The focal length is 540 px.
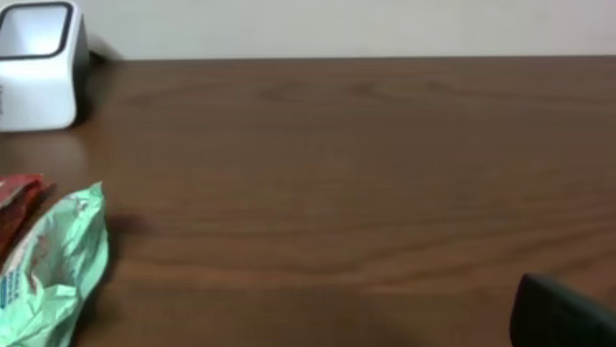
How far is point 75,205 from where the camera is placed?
0.298 m

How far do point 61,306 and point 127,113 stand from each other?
0.265 meters

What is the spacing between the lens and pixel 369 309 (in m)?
0.315

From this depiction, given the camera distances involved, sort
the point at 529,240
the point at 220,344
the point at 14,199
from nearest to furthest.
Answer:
the point at 220,344 → the point at 14,199 → the point at 529,240

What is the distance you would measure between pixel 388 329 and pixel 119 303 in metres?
0.152

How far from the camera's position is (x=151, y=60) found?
59.0 centimetres

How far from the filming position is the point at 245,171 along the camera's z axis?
41.9 cm

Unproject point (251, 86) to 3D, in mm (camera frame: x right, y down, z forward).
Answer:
(-58, -88, 539)

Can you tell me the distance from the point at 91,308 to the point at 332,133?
9.83 inches

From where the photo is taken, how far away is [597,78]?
1.878ft

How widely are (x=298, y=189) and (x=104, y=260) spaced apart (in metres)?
0.153

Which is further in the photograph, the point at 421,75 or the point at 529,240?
the point at 421,75

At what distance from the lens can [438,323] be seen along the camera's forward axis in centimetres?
31.0

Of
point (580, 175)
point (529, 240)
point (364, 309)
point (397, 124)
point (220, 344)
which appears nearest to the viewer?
point (220, 344)

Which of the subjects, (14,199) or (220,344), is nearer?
(220,344)

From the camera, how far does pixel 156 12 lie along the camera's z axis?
1.838 ft

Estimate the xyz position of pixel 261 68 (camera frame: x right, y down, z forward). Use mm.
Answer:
(-51, -114, 577)

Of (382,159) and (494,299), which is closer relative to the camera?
(494,299)

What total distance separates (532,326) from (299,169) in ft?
1.082

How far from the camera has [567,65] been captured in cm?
59.8

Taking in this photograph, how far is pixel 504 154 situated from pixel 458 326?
0.616ft

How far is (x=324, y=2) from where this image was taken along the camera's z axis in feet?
1.859

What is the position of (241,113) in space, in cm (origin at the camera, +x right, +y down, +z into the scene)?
(-6.2, -5.6, 49.3)
